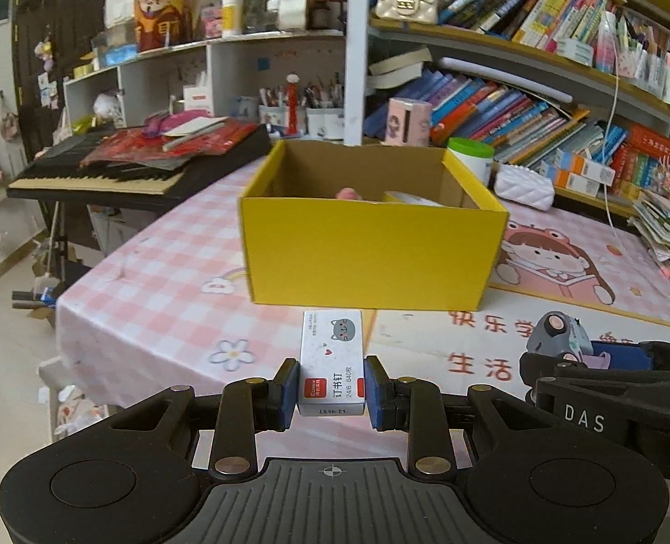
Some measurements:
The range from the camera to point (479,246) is 29.9 cm.
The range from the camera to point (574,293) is 38.2 cm.
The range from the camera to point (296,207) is 28.2 cm.
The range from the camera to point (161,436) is 6.4 cm.
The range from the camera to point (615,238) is 54.1 cm.
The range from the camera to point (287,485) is 5.4 cm.
